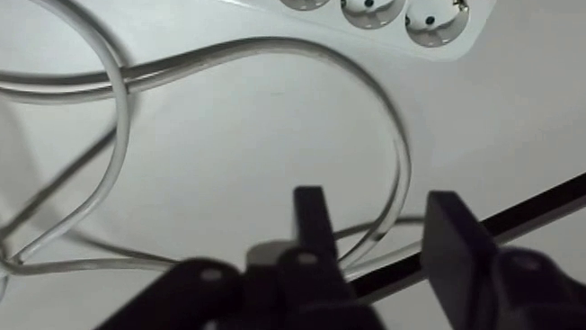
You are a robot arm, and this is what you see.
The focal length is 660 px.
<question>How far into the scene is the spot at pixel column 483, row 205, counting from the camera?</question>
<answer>about 545 mm</answer>
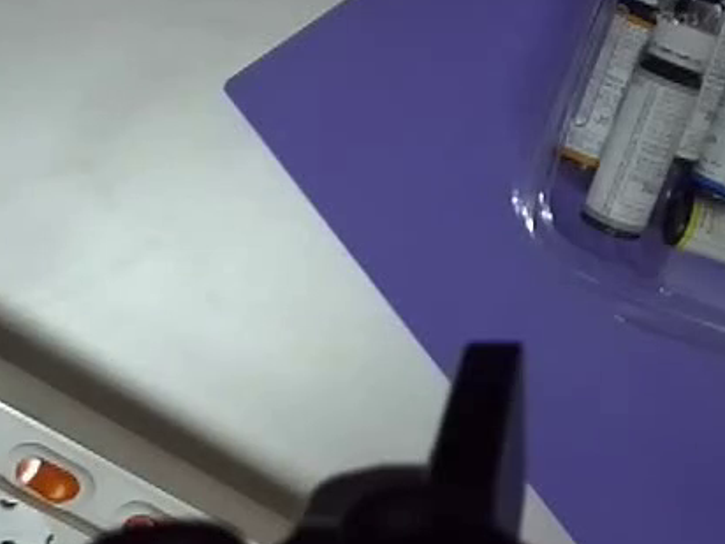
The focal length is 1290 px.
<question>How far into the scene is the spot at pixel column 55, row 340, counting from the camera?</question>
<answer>about 500 mm</answer>
